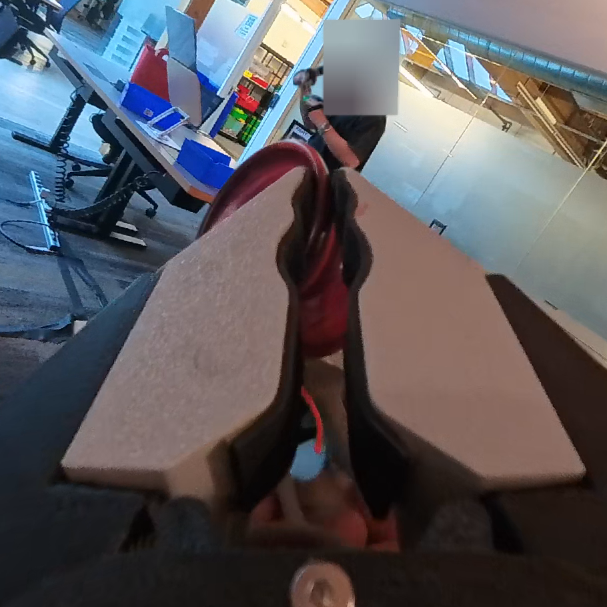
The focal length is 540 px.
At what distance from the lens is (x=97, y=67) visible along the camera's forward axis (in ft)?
10.264

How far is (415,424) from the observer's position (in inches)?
2.85

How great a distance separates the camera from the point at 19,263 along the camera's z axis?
2.401 metres

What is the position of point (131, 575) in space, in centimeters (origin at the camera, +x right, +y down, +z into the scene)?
(-1.6, 2.5, 5.7)

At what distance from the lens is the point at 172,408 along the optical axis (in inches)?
2.98

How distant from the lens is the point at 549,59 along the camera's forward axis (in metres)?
3.419

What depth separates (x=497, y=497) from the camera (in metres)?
0.066

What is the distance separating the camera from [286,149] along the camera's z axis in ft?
0.480

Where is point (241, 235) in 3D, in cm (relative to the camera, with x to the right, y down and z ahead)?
(-1.2, -1.5, 10.4)

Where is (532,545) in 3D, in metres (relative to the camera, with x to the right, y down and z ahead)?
(0.025, 0.025, 0.061)

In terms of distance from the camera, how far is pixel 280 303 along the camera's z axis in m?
0.090

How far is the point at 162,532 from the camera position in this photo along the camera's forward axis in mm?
64
